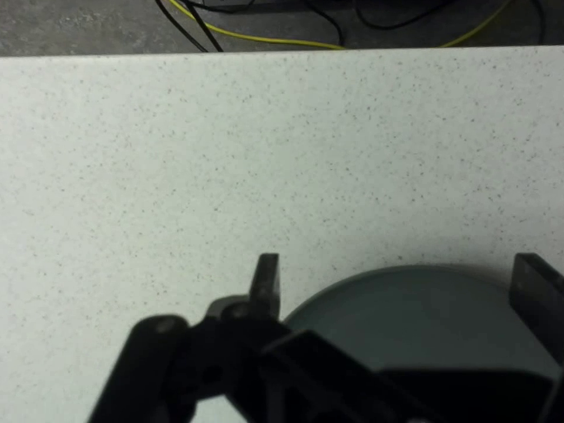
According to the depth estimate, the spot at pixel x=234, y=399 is 4.6 in from the camera.
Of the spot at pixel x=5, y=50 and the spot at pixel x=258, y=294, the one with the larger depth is the spot at pixel x=5, y=50.
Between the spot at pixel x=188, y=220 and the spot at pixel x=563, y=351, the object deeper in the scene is the spot at pixel x=188, y=220.
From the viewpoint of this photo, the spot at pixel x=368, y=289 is 12.1 in away.
